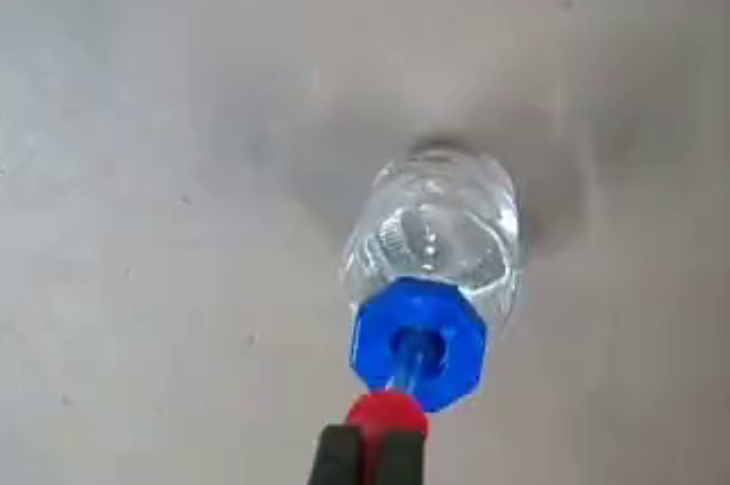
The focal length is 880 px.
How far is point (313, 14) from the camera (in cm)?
30.7
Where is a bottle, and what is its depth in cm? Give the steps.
Position in the image: (434, 248)
Endpoints: (351, 241), (511, 304)
Span in the image = sqrt((511 - 351)^2 + (304 - 241)^2) = 172 px
Physical span ≈ 5.2 cm
Depth = focal length * physical span / span in the image = 880 * 5.2 / 172 = 26.6 cm
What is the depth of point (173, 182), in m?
0.330
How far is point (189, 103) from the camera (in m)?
0.321
